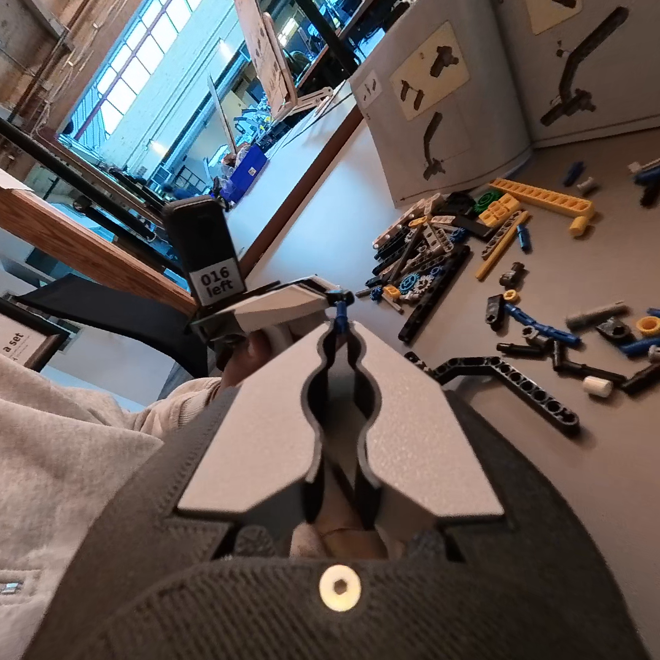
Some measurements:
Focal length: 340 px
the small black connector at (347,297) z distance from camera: 16 cm.
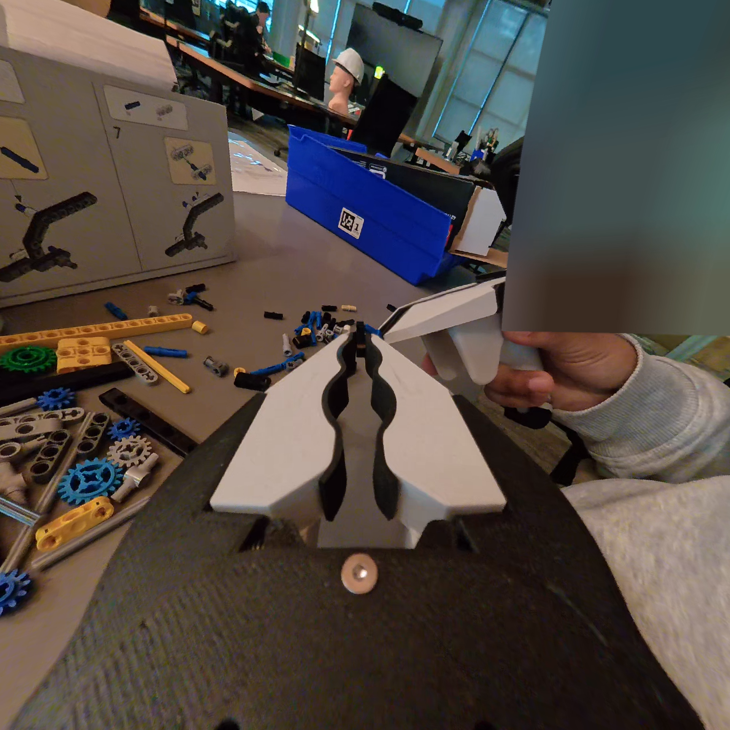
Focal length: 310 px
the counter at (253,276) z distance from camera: 31 cm.
